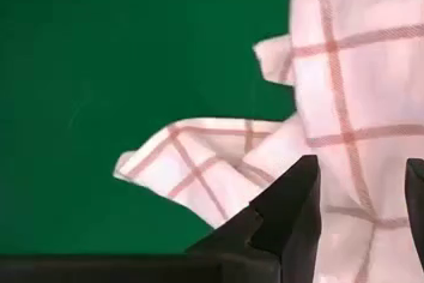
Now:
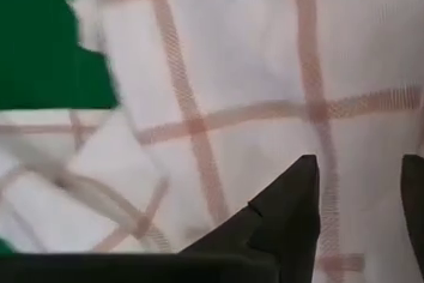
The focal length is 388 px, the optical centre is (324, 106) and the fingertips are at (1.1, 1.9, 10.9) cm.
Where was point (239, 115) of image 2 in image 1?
[381, 132]
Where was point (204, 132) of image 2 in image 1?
[353, 141]
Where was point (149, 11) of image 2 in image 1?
[325, 62]
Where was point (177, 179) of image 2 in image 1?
[331, 173]
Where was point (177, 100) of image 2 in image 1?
[338, 119]
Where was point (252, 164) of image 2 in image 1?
[387, 167]
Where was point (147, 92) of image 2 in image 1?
[319, 113]
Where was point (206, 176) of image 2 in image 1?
[354, 173]
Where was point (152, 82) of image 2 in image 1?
[323, 107]
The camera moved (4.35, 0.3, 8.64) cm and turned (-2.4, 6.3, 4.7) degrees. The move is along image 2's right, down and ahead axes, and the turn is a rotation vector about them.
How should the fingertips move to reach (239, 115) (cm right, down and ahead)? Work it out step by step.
In image 1: (381, 132)
Lens distortion: small
With the camera's turn undone = (381, 132) rotated by (2.4, -6.3, -4.7) degrees = (339, 113)
Disparity in x = 339 − 239 = 100 px
Pixels from centre = 339 − 324 = 15 px
Depth = (focal length × move right − pixels from centre × move ahead) ÷ disparity = (388 × 4.35 − 15 × 8.64) ÷ 100 = (1687.8 − 129.6) ÷ 100 = 1558.2 ÷ 100 = 15.6 cm
Right of the camera = (x − centre x) × depth ÷ focal length = (239 − 324) × 15.6 ÷ 388 = -3.4 cm
Down from the camera = (y − centre y) × depth ÷ focal length = (115 − 106) × 15.6 ÷ 388 = 0.4 cm
Offset = (right, down, depth) − fingertips = (-3.4, 0.4, 15.6) − (1.1, 1.9, 10.9) = (-4.5, -1.5, 4.7) cm
Would the fingertips close on that exact spot? no
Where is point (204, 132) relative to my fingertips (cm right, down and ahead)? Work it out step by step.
In image 1: (353, 141)
Lens distortion: small
With the camera's turn undone = (353, 141) rotated by (2.4, -6.3, -4.7) degrees = (312, 124)
Disparity in x = 312 − 204 = 108 px
Pixels from centre = 312 − 324 = -12 px
Depth = (focal length × move right − pixels from centre × move ahead) ÷ disparity = (388 × 4.35 − (-12) × 8.64) ÷ 108 = (1687.8 − (-103.68)) ÷ 108 = 1791.48 ÷ 108 = 16.6 cm
Right of the camera = (x − centre x) × depth ÷ focal length = (204 − 324) × 16.6 ÷ 388 = -5.1 cm
Down from the camera = (y − centre y) × depth ÷ focal length = (132 − 106) × 16.6 ÷ 388 = 1.1 cm
Offset = (right, down, depth) − fingertips = (-5.1, 1.1, 16.6) − (1.1, 1.9, 10.9) = (-6.2, -0.8, 5.7) cm
Would the fingertips close on that exact spot? no
